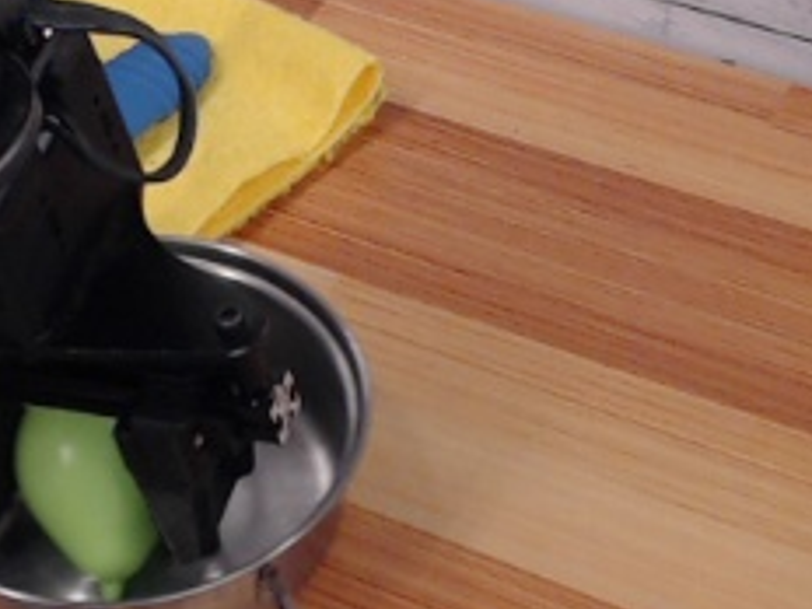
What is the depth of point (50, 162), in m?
0.370
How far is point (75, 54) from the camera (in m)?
0.373
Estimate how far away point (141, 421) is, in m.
0.383
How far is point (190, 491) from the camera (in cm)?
39.5
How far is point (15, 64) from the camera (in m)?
0.359
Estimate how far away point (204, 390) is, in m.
0.386
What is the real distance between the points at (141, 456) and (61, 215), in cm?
4.8
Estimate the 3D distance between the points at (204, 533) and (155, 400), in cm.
3.7
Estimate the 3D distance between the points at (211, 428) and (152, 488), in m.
0.018
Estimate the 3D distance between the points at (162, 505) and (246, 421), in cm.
2.9
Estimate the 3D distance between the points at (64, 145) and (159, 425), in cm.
5.3
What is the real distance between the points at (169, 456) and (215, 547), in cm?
3.6
